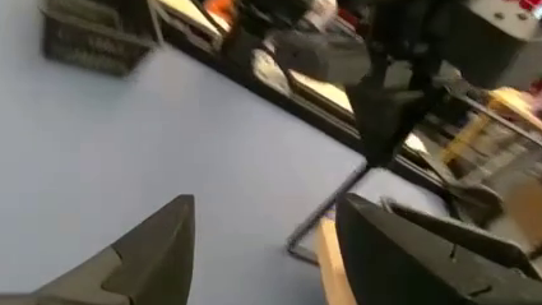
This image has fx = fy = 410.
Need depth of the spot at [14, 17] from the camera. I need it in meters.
0.375 meters
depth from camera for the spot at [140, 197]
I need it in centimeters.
31.4 centimeters
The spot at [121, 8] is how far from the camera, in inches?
18.2 inches
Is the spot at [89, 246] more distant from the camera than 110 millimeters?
Yes
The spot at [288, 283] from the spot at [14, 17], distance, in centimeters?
35.9 centimeters
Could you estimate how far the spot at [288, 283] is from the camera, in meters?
0.343 meters
